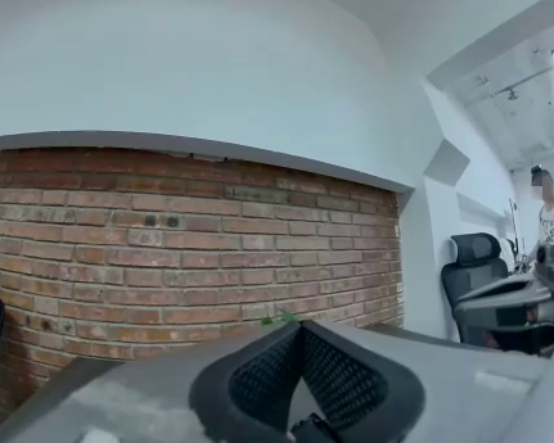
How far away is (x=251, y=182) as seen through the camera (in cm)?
68.2

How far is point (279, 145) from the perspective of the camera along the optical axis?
0.591 m

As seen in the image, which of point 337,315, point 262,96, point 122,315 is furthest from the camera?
point 337,315

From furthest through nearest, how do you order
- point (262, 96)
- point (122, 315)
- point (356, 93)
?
point (356, 93) > point (262, 96) > point (122, 315)

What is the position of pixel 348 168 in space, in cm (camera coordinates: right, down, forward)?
(27.0, -20.0, 68.4)

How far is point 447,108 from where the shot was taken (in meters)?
0.817

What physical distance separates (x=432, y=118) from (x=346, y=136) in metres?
0.522

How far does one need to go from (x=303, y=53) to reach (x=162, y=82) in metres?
0.643

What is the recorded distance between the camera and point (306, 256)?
707 mm

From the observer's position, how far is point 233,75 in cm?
57.5

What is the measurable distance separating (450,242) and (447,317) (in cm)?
38.5

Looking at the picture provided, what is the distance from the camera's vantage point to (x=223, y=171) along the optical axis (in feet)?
2.141

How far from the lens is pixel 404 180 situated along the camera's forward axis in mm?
805

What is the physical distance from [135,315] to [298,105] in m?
0.884

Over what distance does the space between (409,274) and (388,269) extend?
0.130m

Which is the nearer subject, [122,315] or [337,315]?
[122,315]

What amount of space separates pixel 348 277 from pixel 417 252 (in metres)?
0.404

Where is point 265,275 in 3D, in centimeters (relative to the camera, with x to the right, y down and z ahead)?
(-4.0, 18.3, 64.3)

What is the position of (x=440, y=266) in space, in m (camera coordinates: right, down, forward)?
(0.761, 0.217, 0.721)

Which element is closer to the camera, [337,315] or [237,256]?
[237,256]

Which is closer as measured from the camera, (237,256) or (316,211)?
(237,256)

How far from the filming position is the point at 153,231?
0.546 m

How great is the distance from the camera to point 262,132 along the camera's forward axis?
1.893 ft
